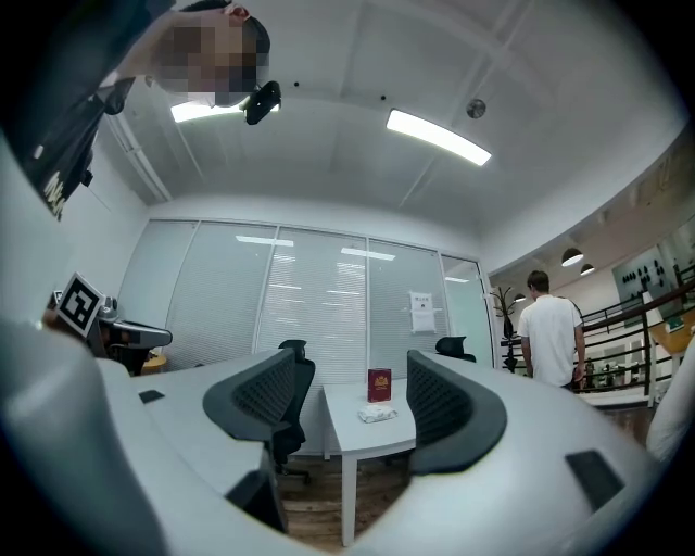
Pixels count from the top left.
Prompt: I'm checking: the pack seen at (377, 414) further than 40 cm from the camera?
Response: Yep

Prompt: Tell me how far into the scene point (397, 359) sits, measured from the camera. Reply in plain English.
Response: Point (397, 359) has a depth from the camera of 153 cm.

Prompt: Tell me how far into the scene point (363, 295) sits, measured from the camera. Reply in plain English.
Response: The depth of point (363, 295) is 171 cm.

